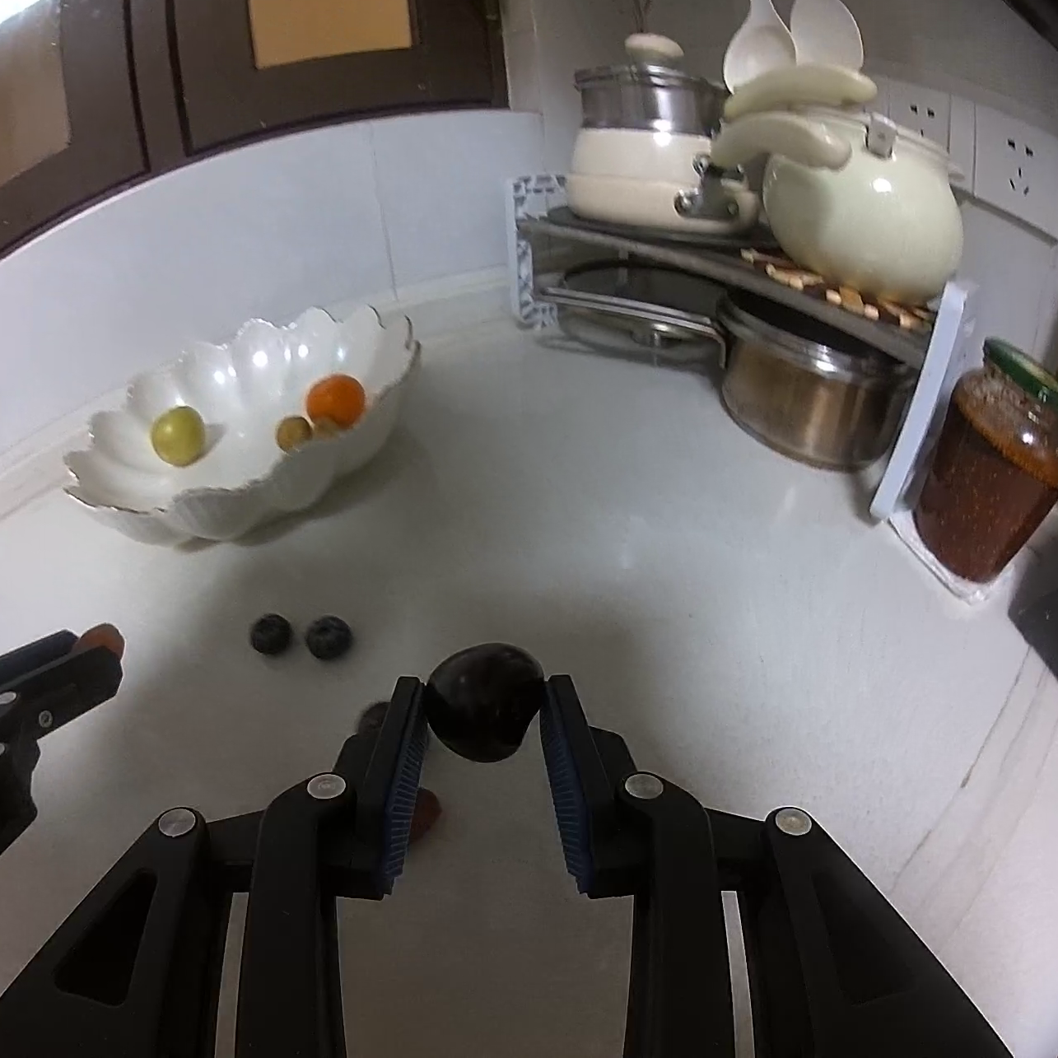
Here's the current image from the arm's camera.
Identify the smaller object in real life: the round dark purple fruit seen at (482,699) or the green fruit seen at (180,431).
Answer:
the round dark purple fruit
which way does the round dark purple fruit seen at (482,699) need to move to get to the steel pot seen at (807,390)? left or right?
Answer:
right
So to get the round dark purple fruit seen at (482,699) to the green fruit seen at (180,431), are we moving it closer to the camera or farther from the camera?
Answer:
farther
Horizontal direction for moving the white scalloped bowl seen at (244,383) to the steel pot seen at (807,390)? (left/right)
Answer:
right
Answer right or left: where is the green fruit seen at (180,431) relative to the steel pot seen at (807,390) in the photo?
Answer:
left
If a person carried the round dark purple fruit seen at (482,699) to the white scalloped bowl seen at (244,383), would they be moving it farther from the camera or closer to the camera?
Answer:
farther
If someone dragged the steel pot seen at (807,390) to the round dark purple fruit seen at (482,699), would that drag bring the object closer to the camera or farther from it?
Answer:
closer
